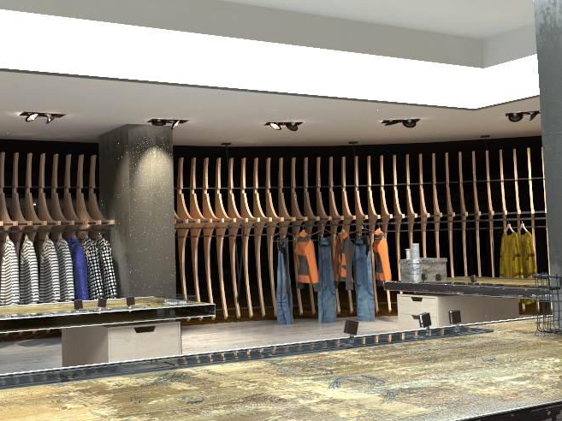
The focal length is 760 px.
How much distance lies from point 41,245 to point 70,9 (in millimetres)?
6574

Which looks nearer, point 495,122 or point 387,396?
point 387,396

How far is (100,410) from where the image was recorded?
2141 mm

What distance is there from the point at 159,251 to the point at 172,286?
19.4 inches

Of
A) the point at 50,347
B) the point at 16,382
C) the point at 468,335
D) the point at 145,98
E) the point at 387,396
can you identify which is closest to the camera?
the point at 387,396

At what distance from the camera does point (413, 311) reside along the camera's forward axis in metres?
7.73

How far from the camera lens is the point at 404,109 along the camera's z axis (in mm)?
9440

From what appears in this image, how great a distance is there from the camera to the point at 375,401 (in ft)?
7.22

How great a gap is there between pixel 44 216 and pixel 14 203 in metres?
0.42

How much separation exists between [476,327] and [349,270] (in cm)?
704

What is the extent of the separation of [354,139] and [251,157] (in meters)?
3.50

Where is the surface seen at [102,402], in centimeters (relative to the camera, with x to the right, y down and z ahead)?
(-53, 57, 225)

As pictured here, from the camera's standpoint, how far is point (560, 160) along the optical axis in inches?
154

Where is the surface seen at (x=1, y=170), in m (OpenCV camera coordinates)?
(-3.77, -0.54, 10.01)

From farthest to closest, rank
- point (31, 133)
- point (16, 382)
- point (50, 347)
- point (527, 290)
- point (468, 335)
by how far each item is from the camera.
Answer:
point (31, 133), point (50, 347), point (527, 290), point (468, 335), point (16, 382)

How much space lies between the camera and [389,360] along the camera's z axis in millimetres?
2930

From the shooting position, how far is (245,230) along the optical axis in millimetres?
11663

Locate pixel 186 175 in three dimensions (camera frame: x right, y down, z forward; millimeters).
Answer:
(-2331, -858, 18647)

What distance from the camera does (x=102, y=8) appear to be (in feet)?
14.4

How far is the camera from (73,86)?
7296mm

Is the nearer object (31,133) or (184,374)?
(184,374)

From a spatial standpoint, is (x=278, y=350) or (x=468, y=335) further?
(x=468, y=335)

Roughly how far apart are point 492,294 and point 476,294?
0.19 meters
